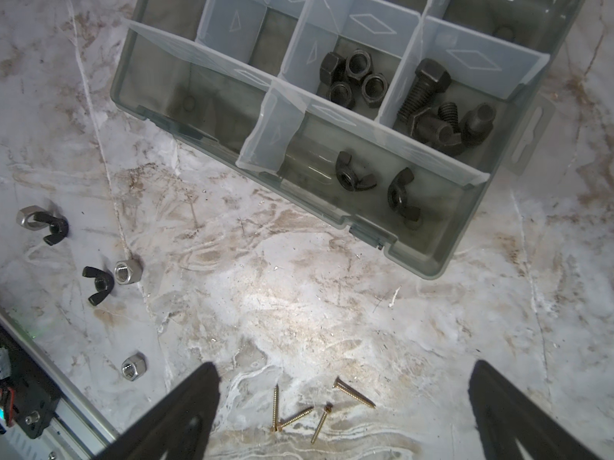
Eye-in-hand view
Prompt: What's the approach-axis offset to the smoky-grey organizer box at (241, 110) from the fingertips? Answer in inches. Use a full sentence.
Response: The gripper's remaining advance to be level with the smoky-grey organizer box at (241, 110) is 8.0 in.

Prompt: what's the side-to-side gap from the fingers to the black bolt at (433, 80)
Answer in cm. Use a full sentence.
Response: Measured sideways from the fingers, the position of the black bolt at (433, 80) is 6.4 cm to the right.

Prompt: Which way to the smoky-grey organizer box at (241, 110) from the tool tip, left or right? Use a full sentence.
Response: The lateral correction needed for the smoky-grey organizer box at (241, 110) is to the left.

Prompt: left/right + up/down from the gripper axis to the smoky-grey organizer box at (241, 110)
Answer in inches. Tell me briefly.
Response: Shift 3.7 in to the left and 2.7 in up.

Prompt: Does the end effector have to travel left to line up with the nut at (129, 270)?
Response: yes

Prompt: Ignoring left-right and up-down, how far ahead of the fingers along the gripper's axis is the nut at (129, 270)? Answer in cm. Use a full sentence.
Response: Moving straight along its axis, the tool tip reaches the level of the nut at (129, 270) after 16.2 cm.

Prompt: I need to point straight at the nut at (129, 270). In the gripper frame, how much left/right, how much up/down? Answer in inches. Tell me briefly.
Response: Move 8.7 in to the left and 2.8 in down.

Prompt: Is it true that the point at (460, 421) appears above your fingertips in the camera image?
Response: No.

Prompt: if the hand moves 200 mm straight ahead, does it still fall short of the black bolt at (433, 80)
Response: no

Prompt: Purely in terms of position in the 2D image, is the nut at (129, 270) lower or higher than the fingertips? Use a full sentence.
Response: The nut at (129, 270) is higher in the 2D image.

